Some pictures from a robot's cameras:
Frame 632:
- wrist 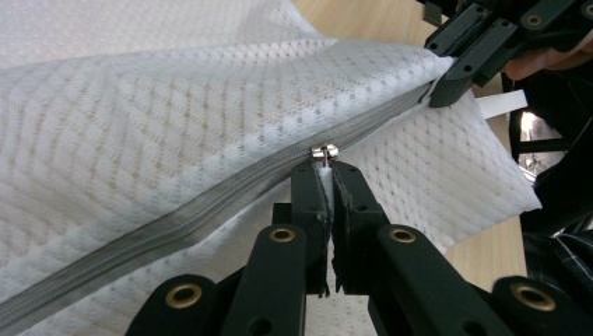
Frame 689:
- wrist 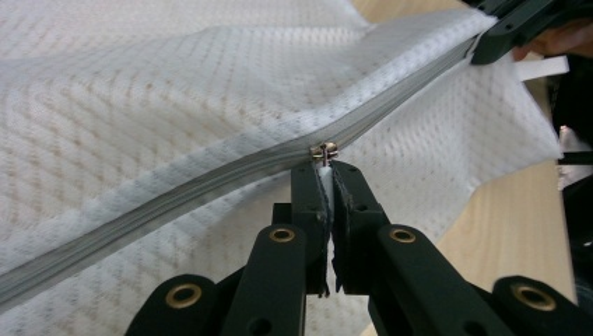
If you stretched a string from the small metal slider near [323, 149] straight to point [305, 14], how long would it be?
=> Estimated: 17.3cm.
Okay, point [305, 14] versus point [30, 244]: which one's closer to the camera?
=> Looks like point [30, 244].
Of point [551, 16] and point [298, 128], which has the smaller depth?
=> Point [298, 128], it seems.
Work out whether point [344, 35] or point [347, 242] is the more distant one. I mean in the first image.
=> That would be point [344, 35].
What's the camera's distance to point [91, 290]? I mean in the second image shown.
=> Estimated at 9.0cm.
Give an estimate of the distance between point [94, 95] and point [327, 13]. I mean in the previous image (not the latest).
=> Around 22.0cm.
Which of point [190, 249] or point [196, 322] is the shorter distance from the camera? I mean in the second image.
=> Point [196, 322] is in front.
